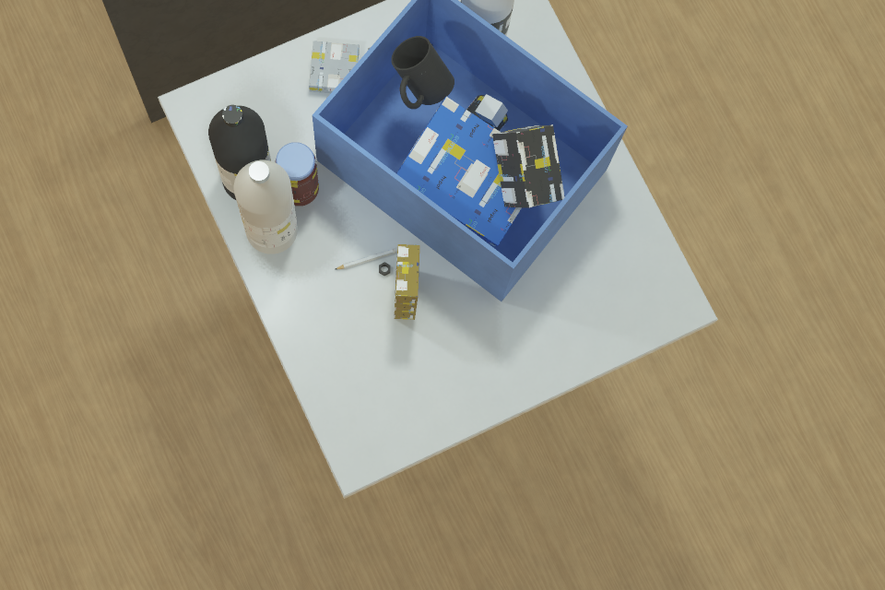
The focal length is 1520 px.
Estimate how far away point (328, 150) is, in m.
2.499
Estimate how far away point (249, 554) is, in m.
3.343
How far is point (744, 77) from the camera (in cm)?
366.7
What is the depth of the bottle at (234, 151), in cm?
238.0
